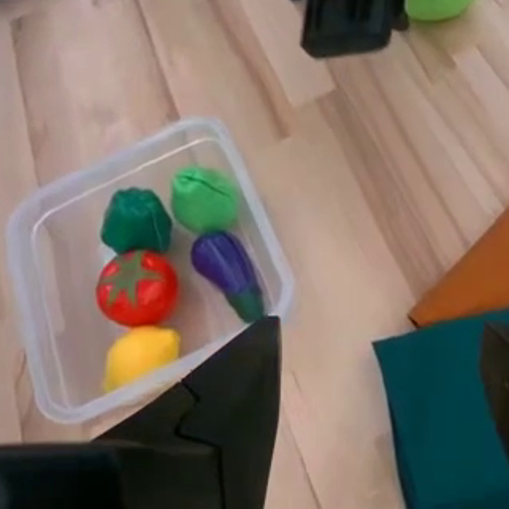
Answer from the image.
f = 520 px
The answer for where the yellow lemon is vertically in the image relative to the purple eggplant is down.
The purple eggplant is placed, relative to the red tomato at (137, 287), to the right in this shot.
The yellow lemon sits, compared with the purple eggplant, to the left in the photo.
